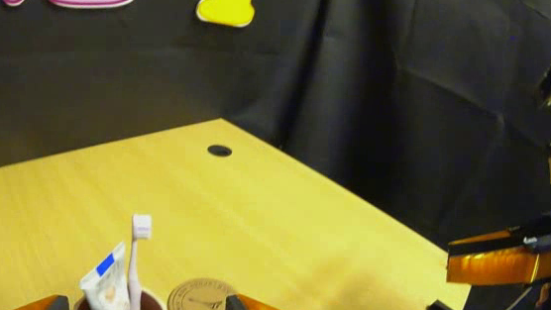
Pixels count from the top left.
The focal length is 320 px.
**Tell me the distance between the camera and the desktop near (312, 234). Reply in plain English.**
About 20.1 inches.

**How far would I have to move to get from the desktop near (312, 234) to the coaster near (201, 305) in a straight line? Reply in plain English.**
Straight line: 9.4 inches.

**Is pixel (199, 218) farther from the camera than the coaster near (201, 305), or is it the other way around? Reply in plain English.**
That would be pixel (199, 218).

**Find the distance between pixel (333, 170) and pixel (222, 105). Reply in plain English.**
They're about 18.6 inches apart.

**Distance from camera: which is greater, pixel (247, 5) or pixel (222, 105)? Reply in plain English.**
Pixel (222, 105) is more distant.

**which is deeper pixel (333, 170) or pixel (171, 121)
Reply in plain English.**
That's pixel (333, 170).

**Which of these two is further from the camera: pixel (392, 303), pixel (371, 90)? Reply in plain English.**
Probably pixel (371, 90).

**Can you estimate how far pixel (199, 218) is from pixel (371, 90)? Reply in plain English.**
Somewhere around 27.3 inches.

